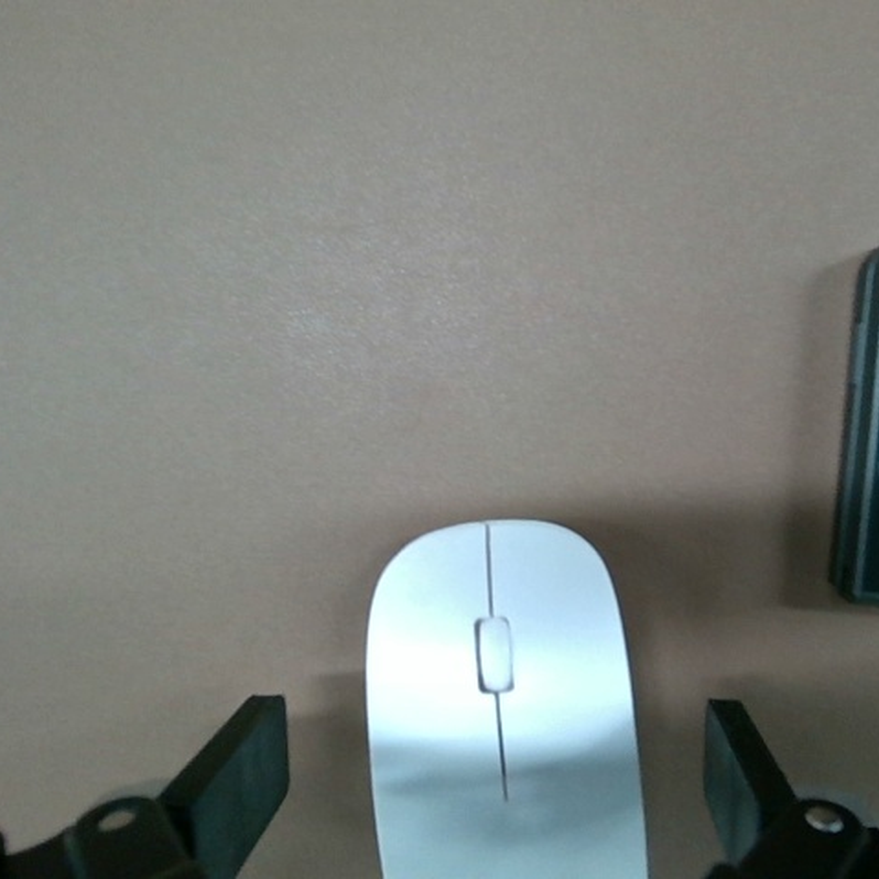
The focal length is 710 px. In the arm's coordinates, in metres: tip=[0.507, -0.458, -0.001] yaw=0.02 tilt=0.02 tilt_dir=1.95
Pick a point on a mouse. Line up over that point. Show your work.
Mouse: at (497, 667)
Spot straight below the gripper: (497, 715)
Error right in the picture ≈ 0.002 m
Error up in the picture ≈ 0.019 m
Picture right, in the arm's axes = (cos(yaw), sin(yaw)) = (cos(0.02), sin(0.02)) = (1.000, 0.020)
Picture up, in the arm's axes = (-sin(yaw), cos(yaw)) = (-0.020, 1.000)
Move = error right × picture right + error up × picture up = 0.002 × (1.000, 0.020) + 0.019 × (-0.020, 1.000) = (0.002, 0.019) m
New position = tip + move = (0.507, -0.458) + (0.002, 0.019) = (0.509, -0.439) m
Length of the move = √(0.002² + 0.019²) = 0.019 m
Lined up already (within 0.02 m)? 0.019 < 0.02, so yes
